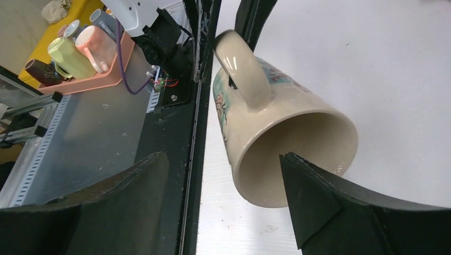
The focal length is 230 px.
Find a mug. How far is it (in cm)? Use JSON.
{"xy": [94, 43], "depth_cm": 61.8}
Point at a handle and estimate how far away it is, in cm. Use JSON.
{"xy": [240, 64], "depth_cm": 12.7}
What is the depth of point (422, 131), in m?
0.30
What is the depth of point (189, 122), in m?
0.47
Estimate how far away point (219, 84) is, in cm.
20.0
